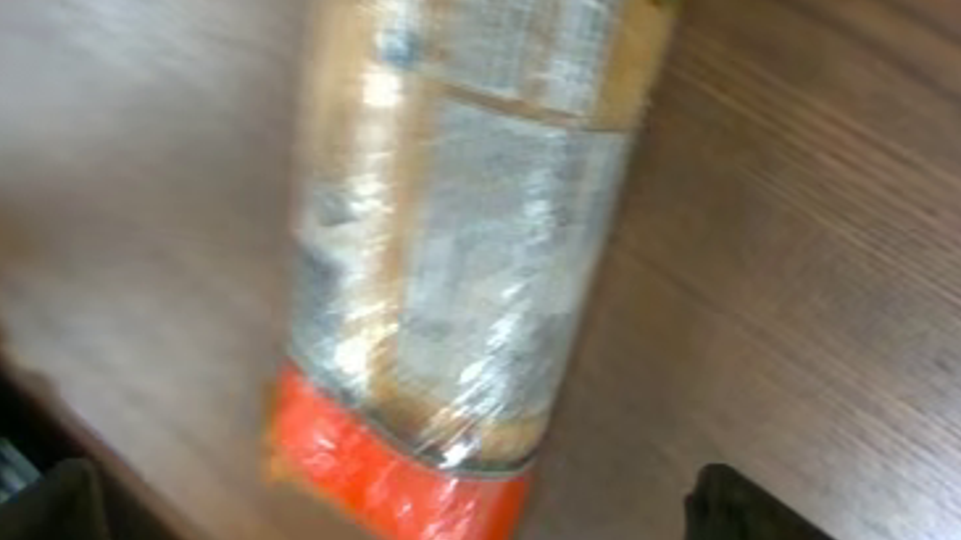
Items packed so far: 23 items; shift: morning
Q1. What two moves in the plane normal to the approach direction would put the TCP in line with the packet at x=477, y=172?
A1. 1.8 cm right, 0.2 cm up

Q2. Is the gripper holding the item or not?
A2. Not holding it

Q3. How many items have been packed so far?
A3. 23 items have been packed so far.

Q4. How far should I advance the hand so its fingertips are level with the packet at x=477, y=172?
A4. 9.1 cm

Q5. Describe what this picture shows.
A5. A blurry close-up of a shiny plastic-wrapped package with tan and grey panels and a bright red-orange end, lying on brown wood, with dark gripper parts at the bottom edges.

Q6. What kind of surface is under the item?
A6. A brown wooden surface

